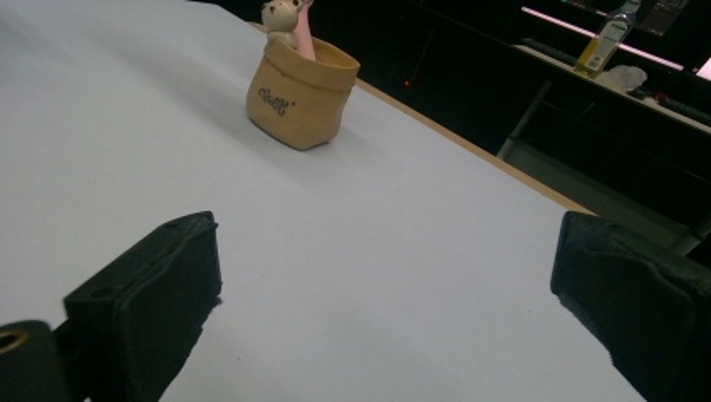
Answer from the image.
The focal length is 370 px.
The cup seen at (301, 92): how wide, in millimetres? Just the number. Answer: 78
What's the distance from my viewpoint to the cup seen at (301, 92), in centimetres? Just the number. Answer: 28.5
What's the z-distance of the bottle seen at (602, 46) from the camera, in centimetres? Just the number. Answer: 107.1
